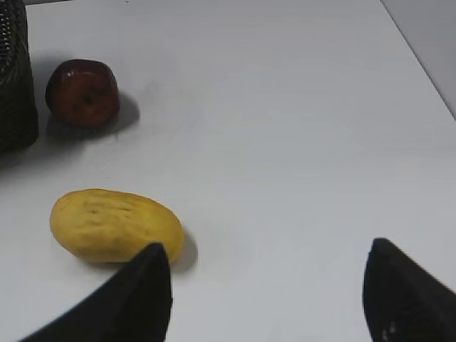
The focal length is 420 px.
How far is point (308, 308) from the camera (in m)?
0.337
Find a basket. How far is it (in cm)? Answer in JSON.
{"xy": [16, 80], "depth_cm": 37.5}
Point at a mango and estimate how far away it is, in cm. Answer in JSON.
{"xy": [115, 225], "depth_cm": 32.7}
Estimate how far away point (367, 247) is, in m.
0.370
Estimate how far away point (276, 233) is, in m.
0.378
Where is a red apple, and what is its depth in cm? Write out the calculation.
Position in the image: (82, 91)
Opposite edges: (82, 59), (82, 128)
Span in pixels = 128 - 59 = 69 px
True span ≈ 6.9 cm
Depth = focal length × true span / span in pixels = 420 × 6.9 / 69 = 42.0 cm
